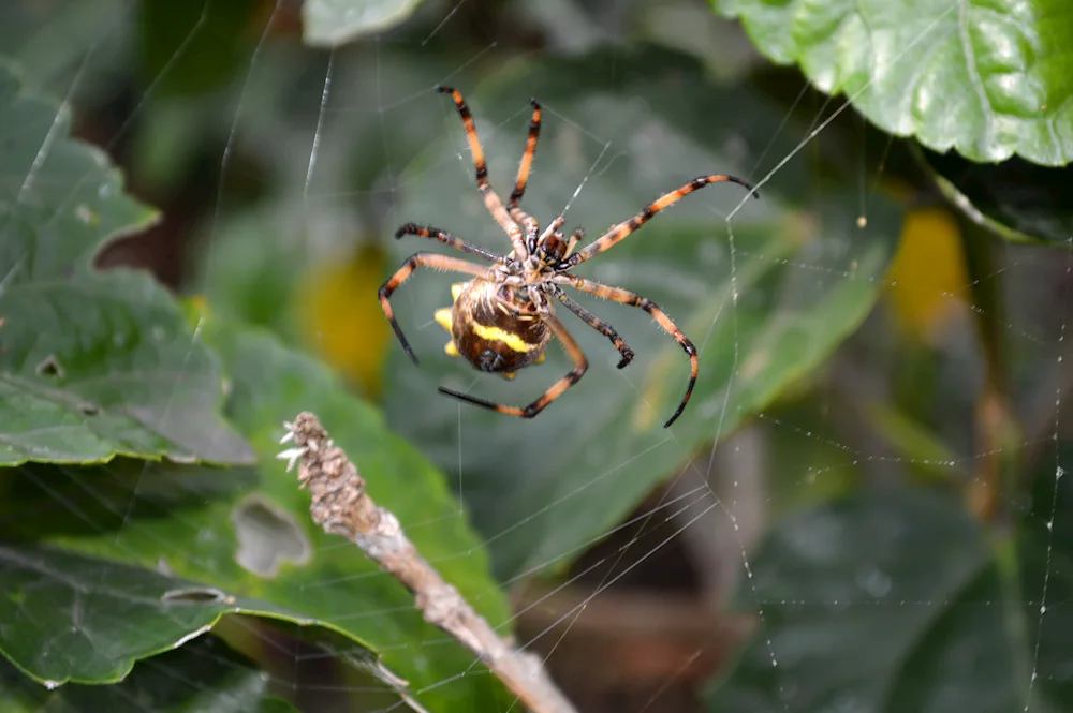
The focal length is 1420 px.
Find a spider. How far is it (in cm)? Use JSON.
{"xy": [528, 283], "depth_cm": 17.2}
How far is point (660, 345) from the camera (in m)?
0.18
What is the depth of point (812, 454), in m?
0.23
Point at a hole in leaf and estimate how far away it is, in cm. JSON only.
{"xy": [267, 537], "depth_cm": 15.4}
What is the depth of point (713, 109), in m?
0.18
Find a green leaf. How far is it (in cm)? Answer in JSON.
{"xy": [666, 265], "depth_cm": 18.0}
